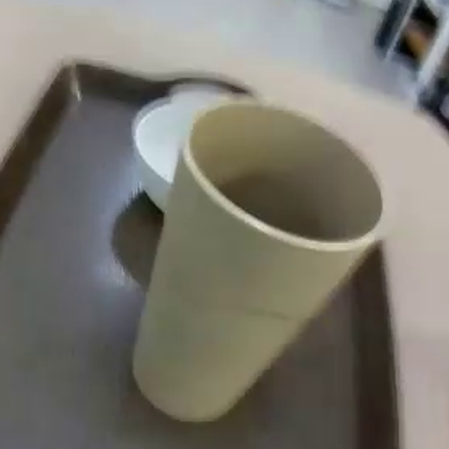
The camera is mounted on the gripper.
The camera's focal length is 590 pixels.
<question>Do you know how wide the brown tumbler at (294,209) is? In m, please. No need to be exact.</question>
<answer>That'd be about 0.07m.</answer>
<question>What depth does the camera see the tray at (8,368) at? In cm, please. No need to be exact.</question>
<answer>About 32cm from the camera.</answer>
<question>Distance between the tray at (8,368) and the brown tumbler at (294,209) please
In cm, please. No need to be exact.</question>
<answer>About 17cm apart.</answer>
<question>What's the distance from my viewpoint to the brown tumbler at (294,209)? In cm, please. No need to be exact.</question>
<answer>The brown tumbler at (294,209) sits about 27cm away.</answer>
